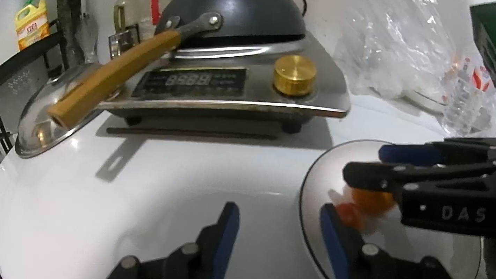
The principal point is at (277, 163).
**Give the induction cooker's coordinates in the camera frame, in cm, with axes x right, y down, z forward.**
(-5.0, -5.7, 19.0)

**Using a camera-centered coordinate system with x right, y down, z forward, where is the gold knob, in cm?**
(1.5, -7.0, 17.5)

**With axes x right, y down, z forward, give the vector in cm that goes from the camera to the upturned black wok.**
(-6.3, -20.7, 25.4)

